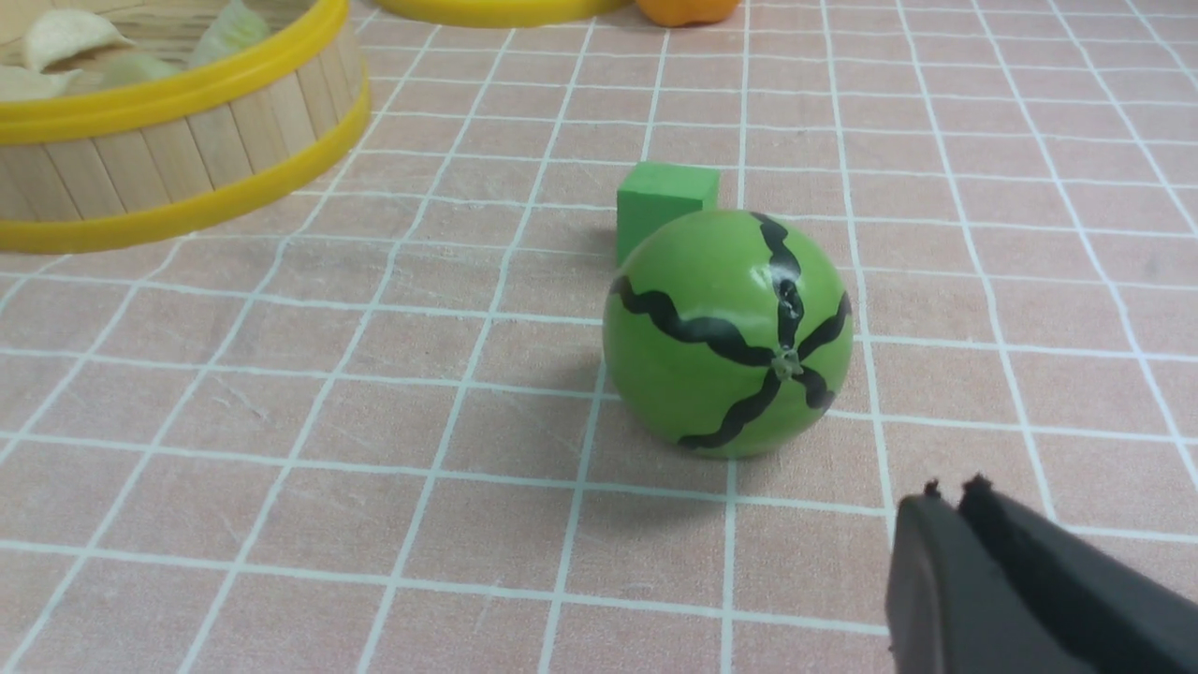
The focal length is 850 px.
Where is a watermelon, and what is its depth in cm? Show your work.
Pixel: (730, 307)
Edge pixels: (603, 334), (852, 334)
Span in the image = 852 - 603 = 249 px
Actual span: about 7.5 cm
Depth = focal length * actual span / span in the image = 850 * 7.5 / 249 = 25.6 cm
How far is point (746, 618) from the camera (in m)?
0.241
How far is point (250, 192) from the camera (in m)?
0.391
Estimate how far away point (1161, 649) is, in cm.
7.6
